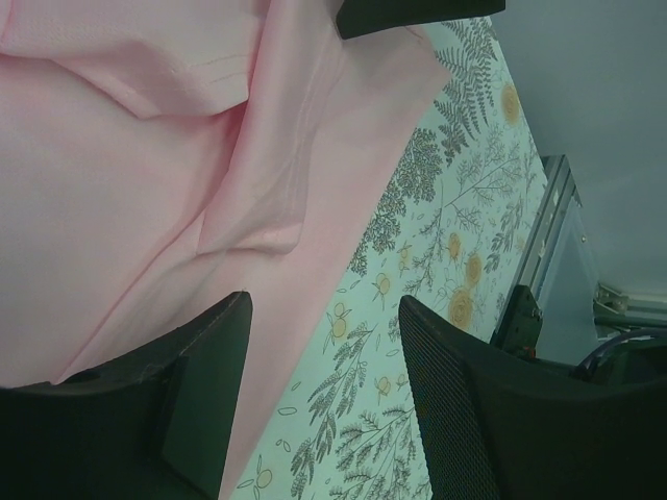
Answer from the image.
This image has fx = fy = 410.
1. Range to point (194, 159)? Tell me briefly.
Its depth is about 17.8 centimeters.
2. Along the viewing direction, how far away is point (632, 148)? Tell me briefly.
Estimated at 44.8 centimeters.
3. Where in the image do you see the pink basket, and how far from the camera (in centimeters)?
This image doesn't seem to have a pink basket in it.
